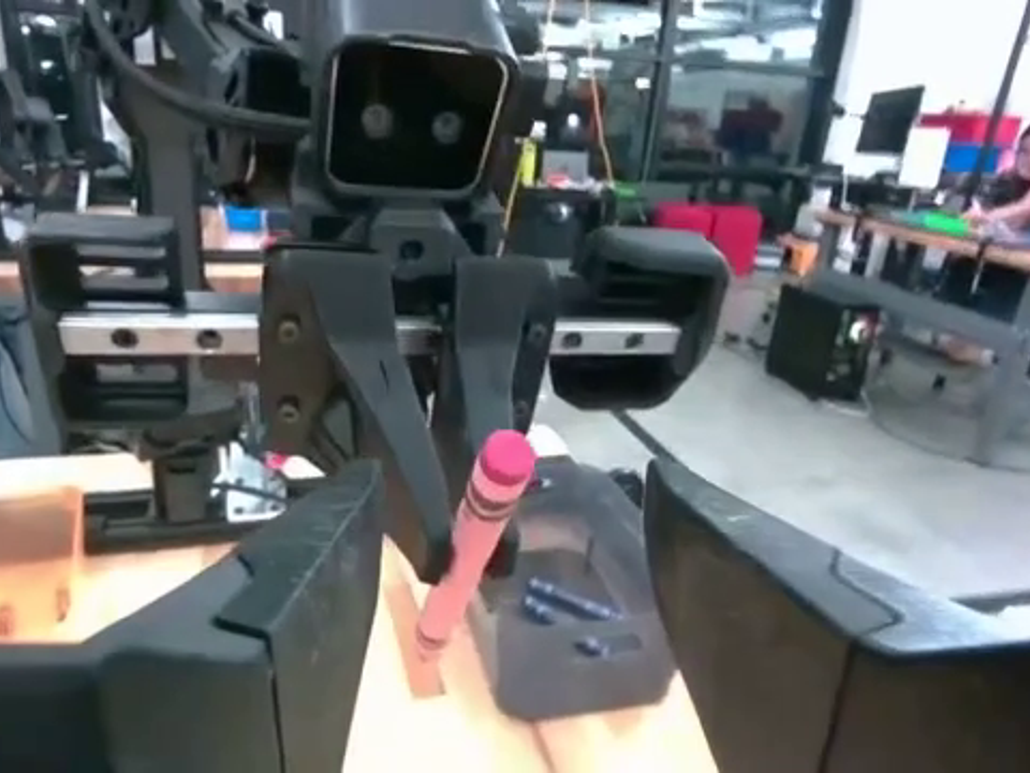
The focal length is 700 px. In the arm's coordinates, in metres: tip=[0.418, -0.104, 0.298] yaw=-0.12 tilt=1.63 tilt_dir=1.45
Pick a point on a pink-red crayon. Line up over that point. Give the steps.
Pink-red crayon: pixel (505, 462)
Spot straight below the gripper: (528, 500)
Gap right in the image ≈ -0.004 m
Gap up in the image ≈ -0.005 m (measured in the arm's xy plane; from this camera angle, the point appears above the landing spot)
Image right, in the arm's axes = (cos(yaw), sin(yaw)) = (cos(-0.12), sin(-0.12)) = (0.993, -0.120)
Image up, in the arm's axes = (-sin(yaw), cos(yaw)) = (0.120, 0.993)
Move = gap right × image right + gap up × image up = -0.004 × (0.993, -0.120) + (-0.005) × (0.120, 0.993) = (-0.005, -0.004) m
Goal = tip + move = (0.418, -0.104) + (-0.005, -0.004) = (0.413, -0.108) m
Length of the move = √((-0.005)² + (-0.004)²) = 0.006 m
Already lined up (within 0.02 m)? 0.006 < 0.02, so yes
